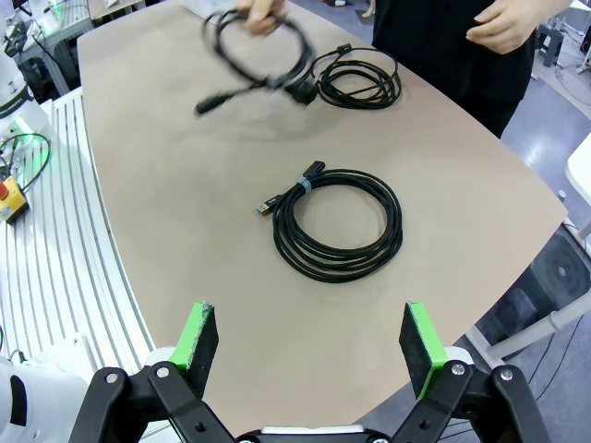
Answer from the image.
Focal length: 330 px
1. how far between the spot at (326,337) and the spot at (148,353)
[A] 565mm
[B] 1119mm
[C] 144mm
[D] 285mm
D
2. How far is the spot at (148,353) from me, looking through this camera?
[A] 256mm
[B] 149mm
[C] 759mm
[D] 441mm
D
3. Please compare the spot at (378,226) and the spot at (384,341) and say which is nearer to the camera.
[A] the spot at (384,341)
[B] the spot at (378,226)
A
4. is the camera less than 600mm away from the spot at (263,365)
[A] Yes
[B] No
A
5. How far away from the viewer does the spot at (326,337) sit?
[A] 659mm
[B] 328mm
B
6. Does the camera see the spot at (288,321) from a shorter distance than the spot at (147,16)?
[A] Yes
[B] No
A
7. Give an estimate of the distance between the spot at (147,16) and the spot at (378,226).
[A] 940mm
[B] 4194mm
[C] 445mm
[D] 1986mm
A
